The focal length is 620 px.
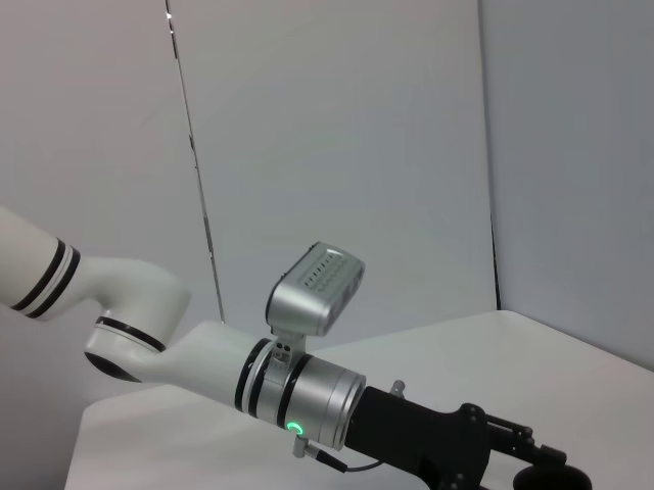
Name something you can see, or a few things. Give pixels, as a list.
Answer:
- teacup (552,478)

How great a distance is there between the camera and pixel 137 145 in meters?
0.74

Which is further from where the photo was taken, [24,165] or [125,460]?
[24,165]

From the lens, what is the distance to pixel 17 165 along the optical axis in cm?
71.2

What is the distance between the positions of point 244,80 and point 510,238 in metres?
0.43

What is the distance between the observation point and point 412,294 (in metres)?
0.89

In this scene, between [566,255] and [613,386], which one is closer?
[613,386]

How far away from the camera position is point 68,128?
0.72 meters

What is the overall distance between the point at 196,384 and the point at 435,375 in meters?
0.36

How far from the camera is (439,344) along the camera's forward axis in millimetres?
826

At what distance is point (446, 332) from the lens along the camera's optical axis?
2.864 feet

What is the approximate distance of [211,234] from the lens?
2.595ft

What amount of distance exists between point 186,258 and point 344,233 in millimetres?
213

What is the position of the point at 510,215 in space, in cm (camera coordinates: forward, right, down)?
(87.3, 24.8, -4.3)

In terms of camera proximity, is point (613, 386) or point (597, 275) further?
point (597, 275)

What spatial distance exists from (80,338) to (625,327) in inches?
25.20

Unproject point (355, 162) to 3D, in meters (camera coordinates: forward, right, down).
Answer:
(0.830, 0.028, -0.113)

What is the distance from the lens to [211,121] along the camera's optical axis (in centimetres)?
76.5
